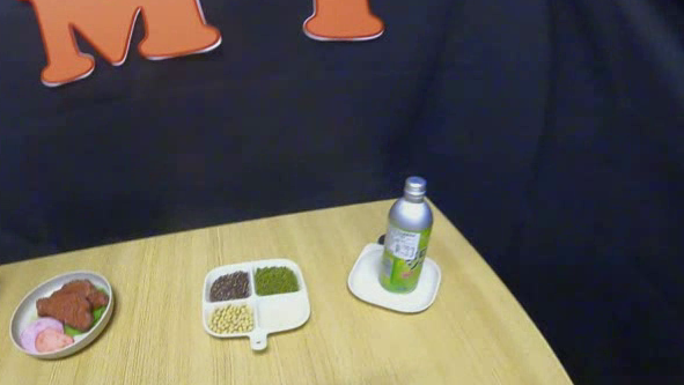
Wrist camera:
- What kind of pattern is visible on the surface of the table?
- A light wood grain.
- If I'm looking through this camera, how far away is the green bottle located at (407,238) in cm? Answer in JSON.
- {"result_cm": 48.2}
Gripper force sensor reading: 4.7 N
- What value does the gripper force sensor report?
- 4.7 N
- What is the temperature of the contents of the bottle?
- The photo cannot show that.
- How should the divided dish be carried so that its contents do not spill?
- Keep it level and move slowly.
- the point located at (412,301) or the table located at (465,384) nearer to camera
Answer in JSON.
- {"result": "table"}
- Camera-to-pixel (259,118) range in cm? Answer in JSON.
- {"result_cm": 73.3}
